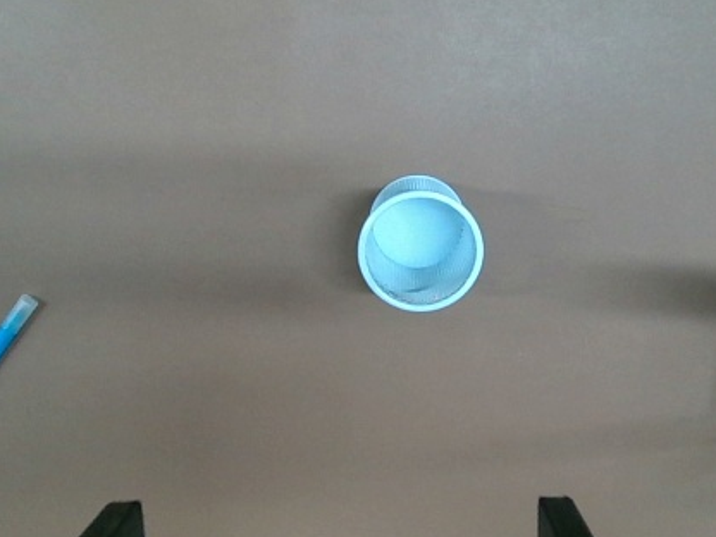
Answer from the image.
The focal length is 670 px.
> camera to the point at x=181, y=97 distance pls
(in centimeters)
Roughly 55.2 cm from the viewpoint.
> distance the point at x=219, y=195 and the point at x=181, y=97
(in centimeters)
approx 8.5 cm
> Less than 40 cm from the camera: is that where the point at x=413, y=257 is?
no
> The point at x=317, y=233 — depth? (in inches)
It's 22.7 in away.
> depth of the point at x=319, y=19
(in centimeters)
I'd say 52.9 cm.
